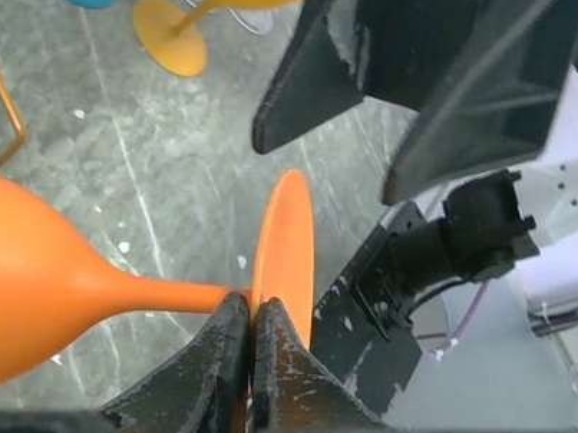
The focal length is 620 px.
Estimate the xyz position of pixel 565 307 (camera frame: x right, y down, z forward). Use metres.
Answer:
(0.386, 0.127, 0.863)

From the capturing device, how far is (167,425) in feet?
0.232

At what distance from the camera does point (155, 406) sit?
7.9 centimetres

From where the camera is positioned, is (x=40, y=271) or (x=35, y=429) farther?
(x=40, y=271)

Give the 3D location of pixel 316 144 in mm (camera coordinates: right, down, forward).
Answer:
(27, -72, 621)

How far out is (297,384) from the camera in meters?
0.088

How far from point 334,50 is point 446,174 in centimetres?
5.7

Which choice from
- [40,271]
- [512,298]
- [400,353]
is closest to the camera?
[40,271]

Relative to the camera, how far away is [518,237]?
0.533 meters

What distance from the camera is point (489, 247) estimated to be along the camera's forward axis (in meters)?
0.554

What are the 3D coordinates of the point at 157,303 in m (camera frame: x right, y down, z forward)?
(-0.037, 0.024, 0.171)

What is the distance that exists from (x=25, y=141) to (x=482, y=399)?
0.550 metres

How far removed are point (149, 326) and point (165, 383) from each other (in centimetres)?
30.8

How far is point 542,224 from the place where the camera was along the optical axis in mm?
526

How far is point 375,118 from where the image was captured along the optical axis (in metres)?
0.746

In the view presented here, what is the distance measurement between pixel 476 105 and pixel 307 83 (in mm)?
56

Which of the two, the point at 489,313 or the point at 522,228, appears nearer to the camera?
the point at 522,228

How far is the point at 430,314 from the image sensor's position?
661mm

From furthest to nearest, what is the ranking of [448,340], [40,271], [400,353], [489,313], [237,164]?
1. [489,313]
2. [448,340]
3. [400,353]
4. [237,164]
5. [40,271]

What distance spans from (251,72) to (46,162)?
257mm

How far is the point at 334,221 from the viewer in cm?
59.3

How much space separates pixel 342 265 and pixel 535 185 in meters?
0.183

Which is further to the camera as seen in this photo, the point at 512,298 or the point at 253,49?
the point at 512,298
